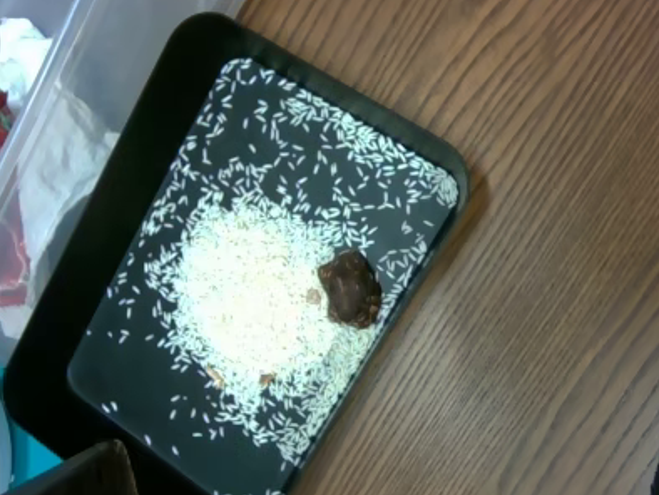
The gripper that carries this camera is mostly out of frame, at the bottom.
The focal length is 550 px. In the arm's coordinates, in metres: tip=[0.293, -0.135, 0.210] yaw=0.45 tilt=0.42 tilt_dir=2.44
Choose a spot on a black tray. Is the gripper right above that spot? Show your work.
Black tray: at (96, 390)
Going straight down, the gripper lands at: (460, 316)
Error right in the picture ≈ -0.240 m
Error up in the picture ≈ -0.056 m
Picture right, in the arm's axes = (cos(yaw), sin(yaw)) = (cos(0.45), sin(0.45)) = (0.900, 0.435)
Picture up, in the arm's axes = (-sin(yaw), cos(yaw)) = (-0.435, 0.900)
Move = error right × picture right + error up × picture up = -0.240 × (0.900, 0.435) + (-0.056) × (-0.435, 0.900) = (-0.192, -0.155) m
Goal = tip + move = (0.293, -0.135) + (-0.192, -0.155) = (0.101, -0.290) m
Length of the move = √((-0.192)² + (-0.155)²) = 0.247 m
Lined up (within 0.02 m)? 0.247 ≥ 0.02, so no
